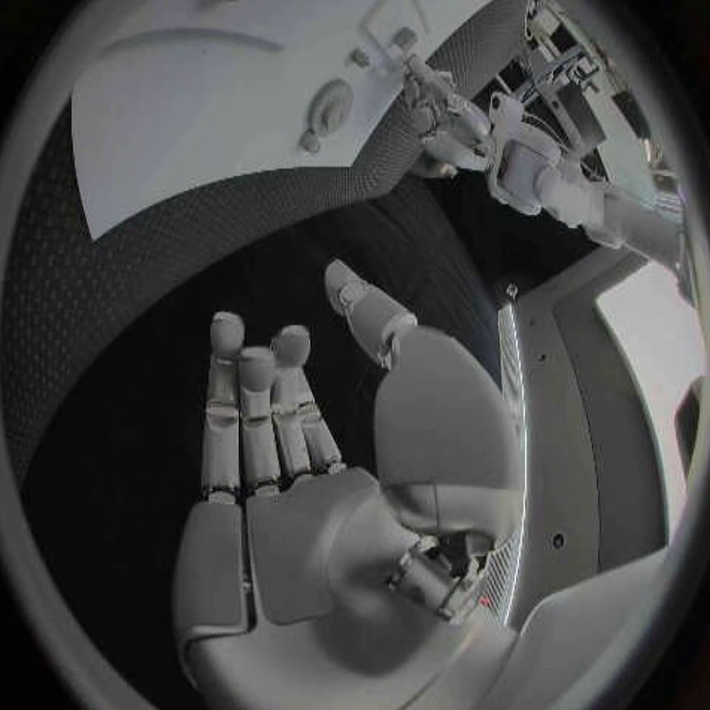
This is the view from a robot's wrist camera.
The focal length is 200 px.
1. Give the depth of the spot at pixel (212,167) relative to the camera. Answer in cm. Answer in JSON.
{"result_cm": 12.4}
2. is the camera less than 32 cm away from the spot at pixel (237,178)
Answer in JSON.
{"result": true}
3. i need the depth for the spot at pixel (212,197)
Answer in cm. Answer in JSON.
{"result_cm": 15.1}
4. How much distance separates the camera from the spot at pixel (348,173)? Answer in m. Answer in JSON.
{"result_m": 0.352}
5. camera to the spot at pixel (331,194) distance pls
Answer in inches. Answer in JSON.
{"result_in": 15.1}
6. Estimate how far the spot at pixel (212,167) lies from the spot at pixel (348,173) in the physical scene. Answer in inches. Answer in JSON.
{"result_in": 11.9}
